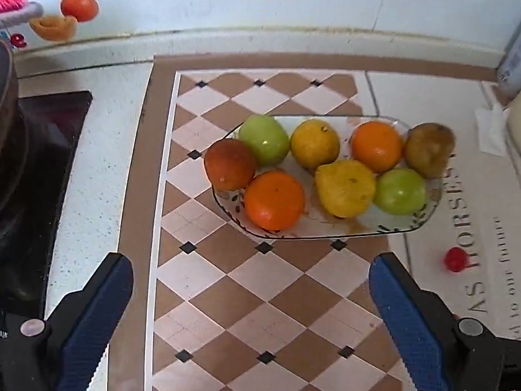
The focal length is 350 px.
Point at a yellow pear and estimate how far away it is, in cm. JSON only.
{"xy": [344, 187], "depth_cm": 33.7}
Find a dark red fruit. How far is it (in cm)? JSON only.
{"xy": [230, 164], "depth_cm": 34.2}
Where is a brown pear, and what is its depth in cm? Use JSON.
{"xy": [429, 149], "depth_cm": 34.1}
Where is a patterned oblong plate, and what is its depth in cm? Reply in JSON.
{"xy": [365, 229], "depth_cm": 35.6}
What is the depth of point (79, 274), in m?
0.352
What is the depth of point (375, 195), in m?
0.365
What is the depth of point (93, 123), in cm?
46.2
